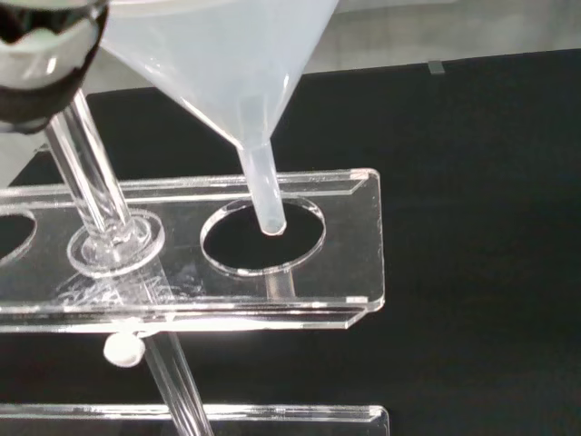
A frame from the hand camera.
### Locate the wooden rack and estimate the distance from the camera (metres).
This photo doesn't show any wooden rack.

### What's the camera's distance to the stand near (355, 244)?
0.189 m from the camera.

